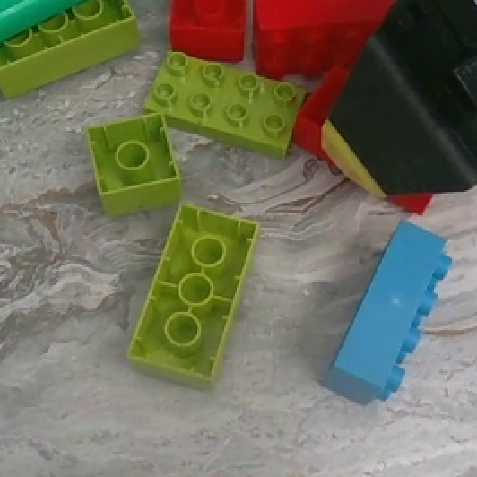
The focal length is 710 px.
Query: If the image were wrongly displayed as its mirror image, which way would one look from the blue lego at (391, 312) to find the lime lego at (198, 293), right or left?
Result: right
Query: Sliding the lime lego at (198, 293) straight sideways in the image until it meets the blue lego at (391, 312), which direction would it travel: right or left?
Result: right
